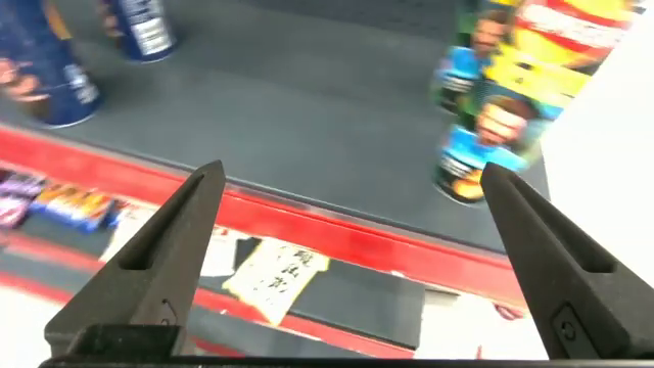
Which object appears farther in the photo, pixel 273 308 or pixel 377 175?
pixel 273 308

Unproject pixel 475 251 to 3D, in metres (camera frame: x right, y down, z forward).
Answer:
(0.112, 0.048, 0.249)

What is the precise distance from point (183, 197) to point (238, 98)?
265mm

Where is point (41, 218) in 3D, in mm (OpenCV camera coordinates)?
(-586, 65, 699)

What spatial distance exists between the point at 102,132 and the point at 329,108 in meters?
0.212

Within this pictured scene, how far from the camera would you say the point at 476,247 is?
24.9 centimetres

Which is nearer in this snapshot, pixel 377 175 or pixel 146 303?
pixel 146 303

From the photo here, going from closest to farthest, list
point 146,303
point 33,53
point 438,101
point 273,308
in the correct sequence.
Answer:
point 146,303 → point 33,53 → point 438,101 → point 273,308

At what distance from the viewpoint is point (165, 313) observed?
79 millimetres

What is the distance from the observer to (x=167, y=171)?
11.27 inches

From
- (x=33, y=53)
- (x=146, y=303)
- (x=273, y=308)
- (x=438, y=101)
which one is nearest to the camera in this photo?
(x=146, y=303)

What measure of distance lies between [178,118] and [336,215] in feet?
0.603

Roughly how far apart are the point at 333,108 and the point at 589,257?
0.278 meters

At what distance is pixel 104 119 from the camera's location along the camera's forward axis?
1.046 feet

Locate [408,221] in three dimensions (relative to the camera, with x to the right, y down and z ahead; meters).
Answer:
(0.065, 0.027, 0.259)

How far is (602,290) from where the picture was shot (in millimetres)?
71

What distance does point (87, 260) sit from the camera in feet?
2.179

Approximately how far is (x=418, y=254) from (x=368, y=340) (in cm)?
41.1

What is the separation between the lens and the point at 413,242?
0.835ft

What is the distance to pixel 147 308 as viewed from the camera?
2.78 inches

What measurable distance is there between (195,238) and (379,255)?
191 mm

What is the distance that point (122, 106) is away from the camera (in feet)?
1.081
